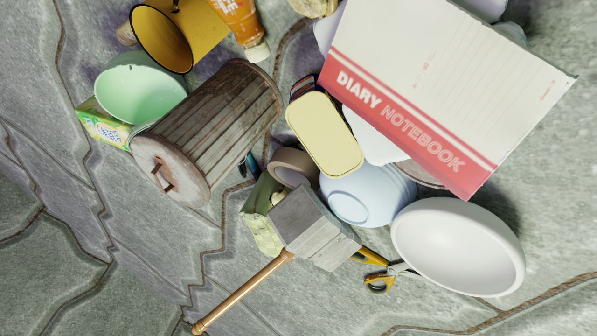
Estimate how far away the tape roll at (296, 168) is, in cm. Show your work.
Edges: (266, 169), (319, 169)
Actual span across the line of sight ≈ 8.7 cm
Span in the image = 319 − 266 = 53 px
Focal length ≈ 430 px
Distance = focal length × actual span ÷ span in the image = 430 × 8.7 ÷ 53 = 70.6 cm
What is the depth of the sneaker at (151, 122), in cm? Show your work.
Edges: (126, 141), (253, 159)
Actual span across the line of sight ≈ 22.2 cm
Span in the image = √((253 − 126)² + (159 − 141)²) = 128 px
Distance = focal length × actual span ÷ span in the image = 430 × 22.2 ÷ 128 = 74.6 cm
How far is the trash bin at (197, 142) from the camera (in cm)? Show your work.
Edges: (155, 184), (271, 79)
Actual span across the line of sight ≈ 22.5 cm
Span in the image = √((271 − 155)² + (184 − 79)²) = 156 px
Distance = focal length × actual span ÷ span in the image = 430 × 22.5 ÷ 156 = 62.0 cm
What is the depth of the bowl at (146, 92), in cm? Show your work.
Edges: (103, 67), (169, 110)
Actual span across the line of sight ≈ 13.4 cm
Span in the image = √((169 − 103)² + (110 − 67)²) = 79 px
Distance = focal length × actual span ÷ span in the image = 430 × 13.4 ÷ 79 = 72.9 cm
